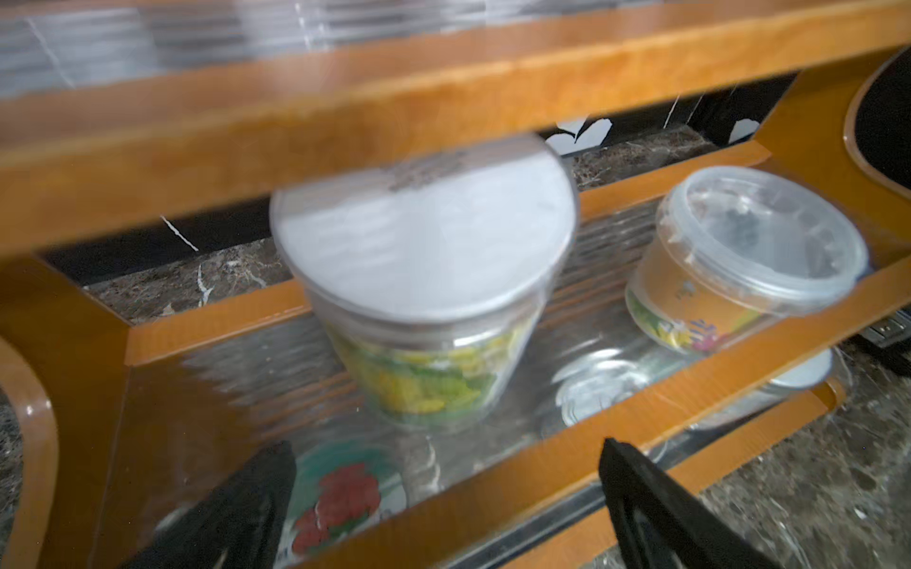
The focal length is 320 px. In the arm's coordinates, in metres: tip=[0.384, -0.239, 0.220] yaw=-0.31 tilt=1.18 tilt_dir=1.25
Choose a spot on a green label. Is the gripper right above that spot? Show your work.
Green label: at (437, 381)
Where the gripper would land: (446, 484)
Error right in the picture ≈ -0.003 m
Error up in the picture ≈ 0.015 m
Picture right, in the arm's axes = (cos(yaw), sin(yaw)) = (cos(-0.31), sin(-0.31)) = (0.952, -0.305)
Picture up, in the arm's axes = (-sin(yaw), cos(yaw)) = (0.305, 0.952)
Move = error right × picture right + error up × picture up = -0.003 × (0.952, -0.305) + 0.015 × (0.305, 0.952) = (0.002, 0.015) m
Target = tip + move = (0.384, -0.239) + (0.002, 0.015) = (0.386, -0.224) m
Distance to move = √(0.002² + 0.015²) = 0.015 m
Lined up (within 0.02 m)? 0.015 < 0.02, so yes
